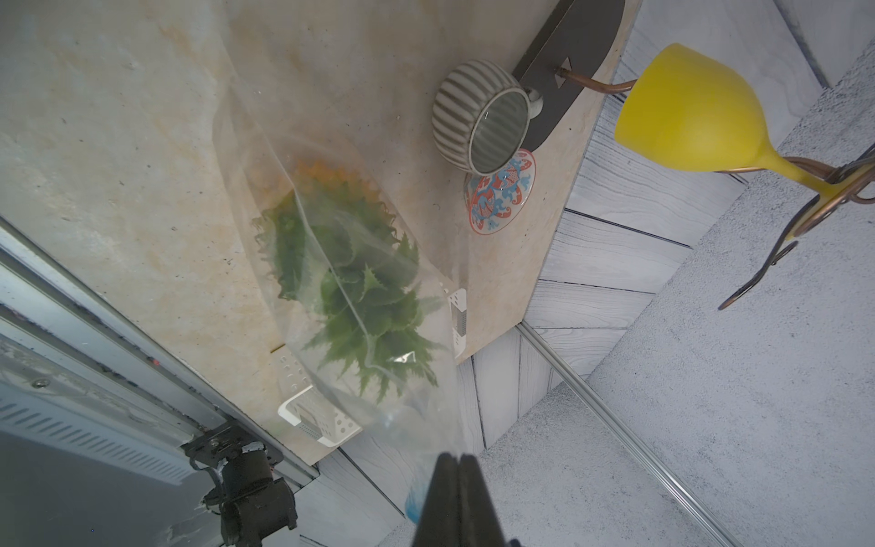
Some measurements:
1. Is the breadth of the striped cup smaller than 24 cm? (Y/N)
Y.
